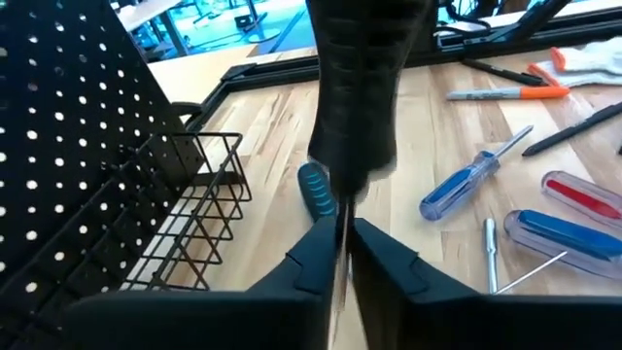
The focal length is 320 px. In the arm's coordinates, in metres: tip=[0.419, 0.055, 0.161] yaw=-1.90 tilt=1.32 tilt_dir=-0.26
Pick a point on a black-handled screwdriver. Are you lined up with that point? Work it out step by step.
Black-handled screwdriver: pixel (355, 87)
Where the gripper would land if it went straight down: (343, 232)
Offset right in the picture ≈ 0.013 m
Offset up in the picture ≈ -0.004 m
Picture right, in the arm's axes = (cos(yaw), sin(yaw)) = (cos(-1.90), sin(-1.90)) = (-0.323, -0.946)
Picture up, in the arm's axes = (-sin(yaw), cos(yaw)) = (0.946, -0.323)
Move = offset right × picture right + offset up × picture up = 0.013 × (-0.323, -0.946) + (-0.004) × (0.946, -0.323) = (-0.008, -0.011) m
New position = tip + move = (0.419, 0.055) + (-0.008, -0.011) = (0.411, 0.044) m
Distance to move = √((-0.008)² + (-0.011)²) = 0.014 m
Lined up (within 0.02 m)? 0.014 < 0.02, so yes
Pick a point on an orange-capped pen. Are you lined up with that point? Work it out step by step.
Orange-capped pen: pixel (501, 92)
Where the gripper would land if it went straight down: (343, 232)
Offset right in the picture ≈ 0.207 m
Offset up in the picture ≈ 0.312 m
Picture right, in the arm's axes = (cos(yaw), sin(yaw)) = (cos(-1.90), sin(-1.90)) = (-0.323, -0.946)
Picture up, in the arm's axes = (-sin(yaw), cos(yaw)) = (0.946, -0.323)
Move = offset right × picture right + offset up × picture up = 0.207 × (-0.323, -0.946) + 0.312 × (0.946, -0.323) = (0.228, -0.297) m
New position = tip + move = (0.419, 0.055) + (0.228, -0.297) = (0.647, -0.242) m
Distance to move = √(0.228² + (-0.297)²) = 0.374 m
Lined up (within 0.02 m)? 0.374 ≥ 0.02, so no
